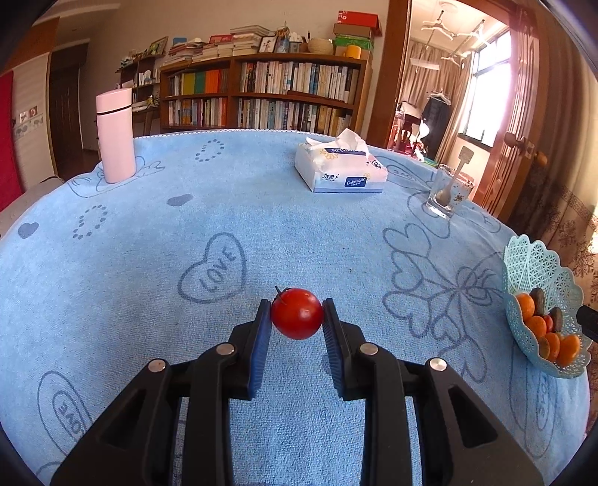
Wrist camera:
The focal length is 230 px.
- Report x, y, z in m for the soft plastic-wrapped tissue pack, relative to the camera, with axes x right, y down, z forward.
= (0.062, -0.113, 0.301)
